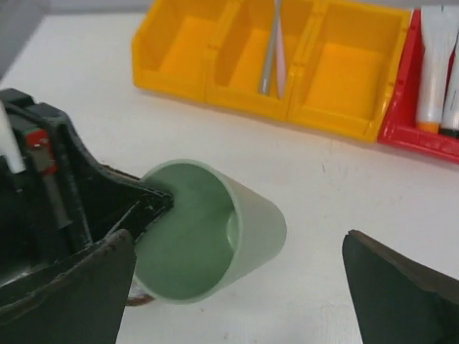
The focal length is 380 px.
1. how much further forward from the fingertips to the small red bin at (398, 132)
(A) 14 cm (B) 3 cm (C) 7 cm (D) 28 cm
D
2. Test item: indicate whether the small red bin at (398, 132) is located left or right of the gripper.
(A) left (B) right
B
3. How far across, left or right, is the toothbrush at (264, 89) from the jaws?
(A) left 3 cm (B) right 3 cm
B
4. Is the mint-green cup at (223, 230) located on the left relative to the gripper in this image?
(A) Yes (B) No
A
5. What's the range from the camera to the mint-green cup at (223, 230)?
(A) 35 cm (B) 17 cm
A
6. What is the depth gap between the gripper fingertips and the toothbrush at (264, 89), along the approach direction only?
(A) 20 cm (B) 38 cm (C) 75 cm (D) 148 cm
B
